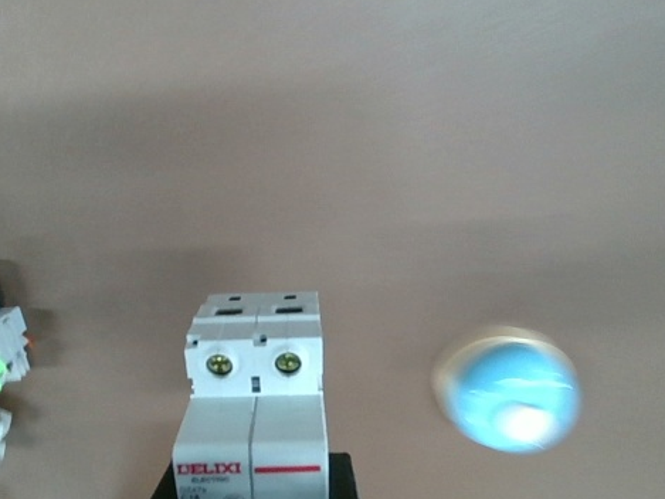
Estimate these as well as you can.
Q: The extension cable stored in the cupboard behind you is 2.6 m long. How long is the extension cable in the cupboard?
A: The extension cable is 2.6 m long.
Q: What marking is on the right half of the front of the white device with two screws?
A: A red stripe
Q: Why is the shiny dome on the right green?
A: It's blue, not green
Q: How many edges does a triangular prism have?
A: A triangular prism has nine edges.
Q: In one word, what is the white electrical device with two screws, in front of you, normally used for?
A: Protection
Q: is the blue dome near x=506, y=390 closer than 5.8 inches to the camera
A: No.
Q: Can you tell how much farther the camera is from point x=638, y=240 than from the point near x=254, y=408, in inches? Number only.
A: 5.8
